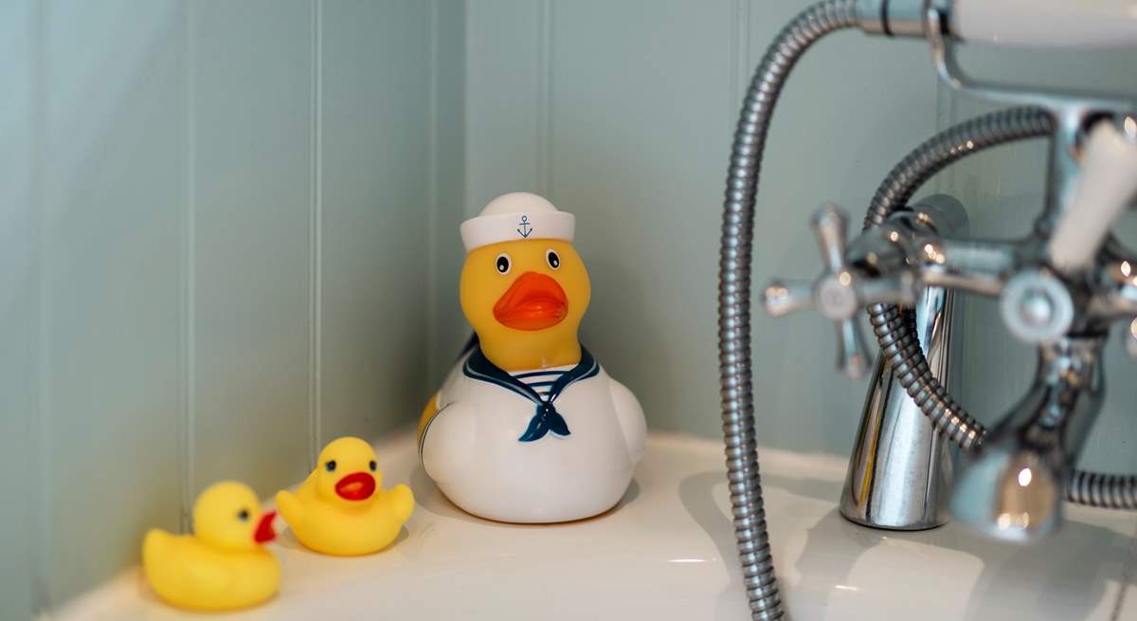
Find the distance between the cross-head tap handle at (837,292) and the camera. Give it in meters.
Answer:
0.527 m
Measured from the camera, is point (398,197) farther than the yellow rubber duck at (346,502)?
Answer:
yes
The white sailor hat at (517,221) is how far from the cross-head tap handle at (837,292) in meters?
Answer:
0.190 m
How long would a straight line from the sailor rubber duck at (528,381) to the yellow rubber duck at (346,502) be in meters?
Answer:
0.091 m
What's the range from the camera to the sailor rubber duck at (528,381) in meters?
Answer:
0.678 m
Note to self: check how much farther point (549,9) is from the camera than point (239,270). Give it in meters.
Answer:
0.132 m
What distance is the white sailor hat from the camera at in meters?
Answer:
0.683 m
